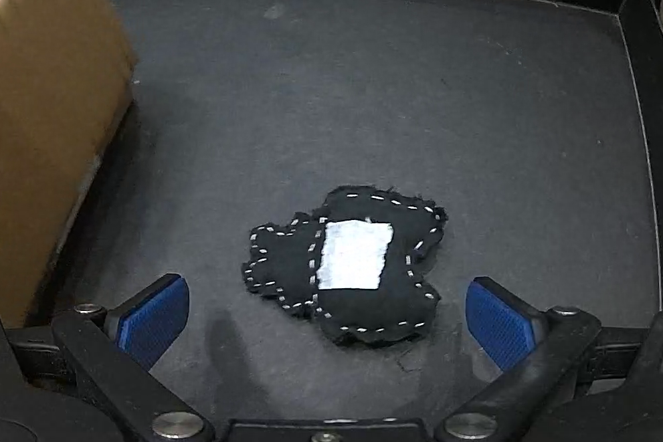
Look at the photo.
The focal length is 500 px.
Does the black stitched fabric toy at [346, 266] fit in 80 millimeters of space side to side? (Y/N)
Y
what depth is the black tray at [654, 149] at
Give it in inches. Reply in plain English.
The range from the camera to the black tray at [654, 149] is 6.9 inches.
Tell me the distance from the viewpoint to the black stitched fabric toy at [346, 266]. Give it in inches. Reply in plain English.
The camera is separated from the black stitched fabric toy at [346, 266] by 5.8 inches.
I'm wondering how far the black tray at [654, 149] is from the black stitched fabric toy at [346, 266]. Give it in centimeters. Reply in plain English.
Measured point to point, the black stitched fabric toy at [346, 266] and the black tray at [654, 149] are 13.8 centimeters apart.
